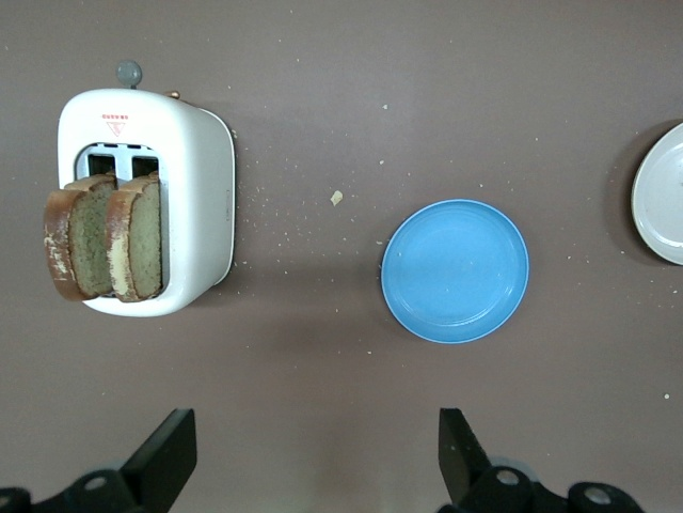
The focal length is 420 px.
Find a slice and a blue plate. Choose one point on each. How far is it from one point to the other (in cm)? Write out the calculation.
Slice: at (75, 241), depth ≈ 33.7 cm
Blue plate: at (456, 259), depth ≈ 56.5 cm
Offset in the image plane ≈ 37.4 cm
Depth offset = 56.5 - 33.7 = 22.8 cm
Distance = sqrt(offset in the image plane^2 + depth offset^2) = sqrt(37.4^2 + 22.8^2) = 43.8 cm
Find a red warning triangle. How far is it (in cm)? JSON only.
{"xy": [117, 125], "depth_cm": 37.8}
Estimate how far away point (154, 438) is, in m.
0.126
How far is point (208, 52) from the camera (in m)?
0.516
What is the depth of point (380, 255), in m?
0.569
